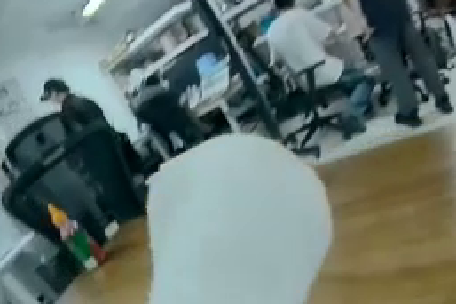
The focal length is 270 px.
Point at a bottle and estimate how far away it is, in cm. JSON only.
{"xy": [80, 244], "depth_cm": 58.5}
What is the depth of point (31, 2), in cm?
250.1
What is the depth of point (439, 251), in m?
0.20
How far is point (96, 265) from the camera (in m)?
0.60
